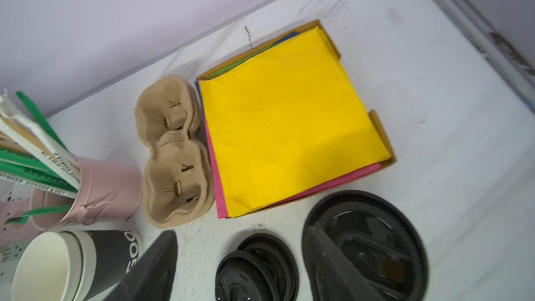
**Taking the pink holder @ (110, 191) as the fixed target, in which direction, right or left, must the black lid @ (372, 233) travel within the frame?
1: right
2: left**
2

**Taking the pink holder @ (110, 191) as the reference, is the black lid @ (372, 233) farther or closer from the camera's point of view?
1: closer
2: farther**
1

